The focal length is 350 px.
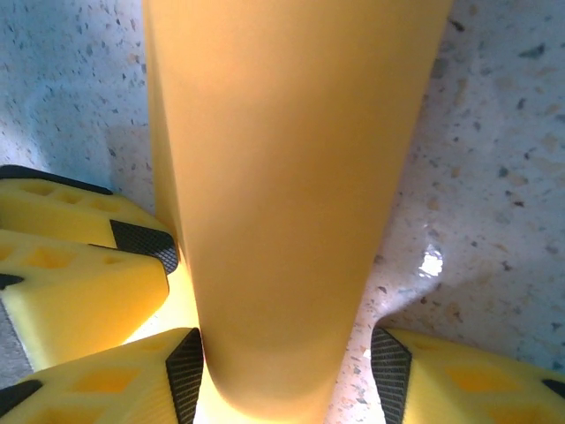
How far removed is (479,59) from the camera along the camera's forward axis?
0.191 ft

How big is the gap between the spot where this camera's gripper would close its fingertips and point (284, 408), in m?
0.027

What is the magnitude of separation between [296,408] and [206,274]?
51 mm

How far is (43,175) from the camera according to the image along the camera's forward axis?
13.2 cm

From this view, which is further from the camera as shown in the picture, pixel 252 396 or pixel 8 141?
pixel 8 141

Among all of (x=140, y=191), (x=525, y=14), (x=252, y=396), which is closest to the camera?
(x=525, y=14)

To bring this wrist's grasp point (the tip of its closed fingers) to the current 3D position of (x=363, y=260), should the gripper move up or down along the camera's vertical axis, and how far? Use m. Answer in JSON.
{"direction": "up", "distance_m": 0.024}

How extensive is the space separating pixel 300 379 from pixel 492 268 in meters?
0.060

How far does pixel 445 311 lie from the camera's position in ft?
0.259

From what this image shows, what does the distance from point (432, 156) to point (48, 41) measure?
141mm

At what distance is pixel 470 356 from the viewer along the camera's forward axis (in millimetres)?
71

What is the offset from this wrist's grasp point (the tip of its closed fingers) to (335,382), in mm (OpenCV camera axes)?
(15, 18, 15)

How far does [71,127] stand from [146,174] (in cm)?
4.7

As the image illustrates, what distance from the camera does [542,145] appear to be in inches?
2.27

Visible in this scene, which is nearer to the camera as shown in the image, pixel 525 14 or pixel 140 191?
pixel 525 14

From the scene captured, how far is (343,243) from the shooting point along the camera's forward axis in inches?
3.05

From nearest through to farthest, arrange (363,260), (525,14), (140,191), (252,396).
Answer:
1. (525,14)
2. (363,260)
3. (252,396)
4. (140,191)

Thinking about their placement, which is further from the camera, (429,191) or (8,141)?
(8,141)

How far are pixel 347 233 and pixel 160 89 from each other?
6.7 cm

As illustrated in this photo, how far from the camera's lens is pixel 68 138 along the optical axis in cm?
14.6

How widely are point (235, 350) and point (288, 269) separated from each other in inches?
1.32

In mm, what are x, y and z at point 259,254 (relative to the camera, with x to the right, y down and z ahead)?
(-6, 9, 81)

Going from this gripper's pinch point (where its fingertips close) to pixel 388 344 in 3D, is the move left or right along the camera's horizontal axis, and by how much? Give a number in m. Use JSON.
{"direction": "right", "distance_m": 0.023}

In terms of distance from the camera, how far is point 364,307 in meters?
0.092

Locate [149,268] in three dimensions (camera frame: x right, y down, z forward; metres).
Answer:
(-0.039, 0.016, 0.101)

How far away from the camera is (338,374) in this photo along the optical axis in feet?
0.349

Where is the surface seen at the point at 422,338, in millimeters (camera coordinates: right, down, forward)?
(32, 29, 80)
